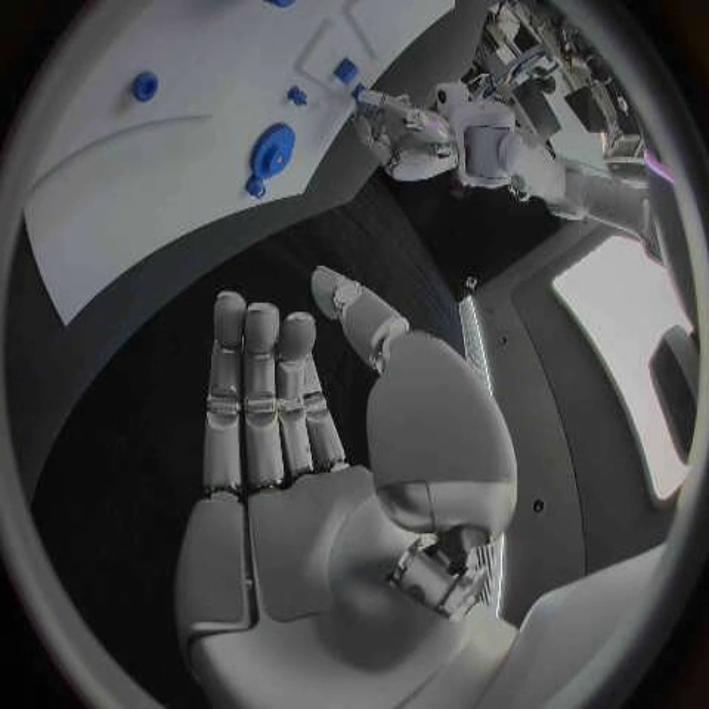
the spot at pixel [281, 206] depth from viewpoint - 0.32 m
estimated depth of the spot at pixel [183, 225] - 0.15 m
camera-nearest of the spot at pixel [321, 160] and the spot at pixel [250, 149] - the spot at pixel [250, 149]
